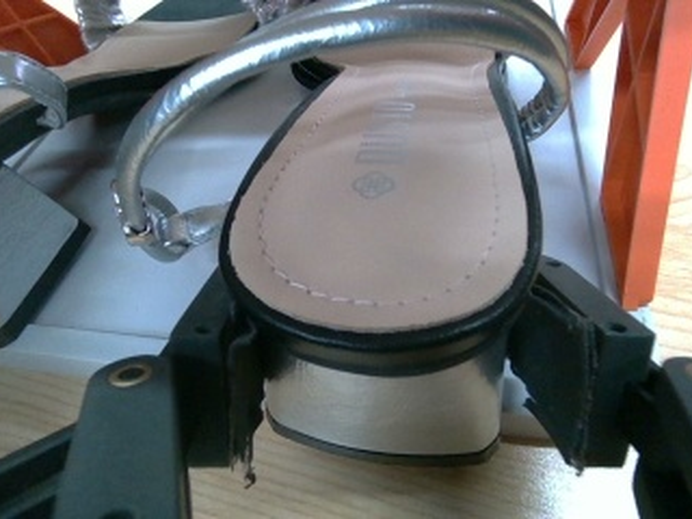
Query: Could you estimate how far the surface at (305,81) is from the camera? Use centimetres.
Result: 19.9
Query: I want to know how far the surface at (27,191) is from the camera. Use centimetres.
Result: 14.0
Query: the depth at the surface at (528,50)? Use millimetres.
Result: 81
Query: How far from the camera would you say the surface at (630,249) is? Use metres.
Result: 0.110
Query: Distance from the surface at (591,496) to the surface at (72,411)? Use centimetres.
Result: 13.6
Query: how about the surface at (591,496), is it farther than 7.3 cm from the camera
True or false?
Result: true
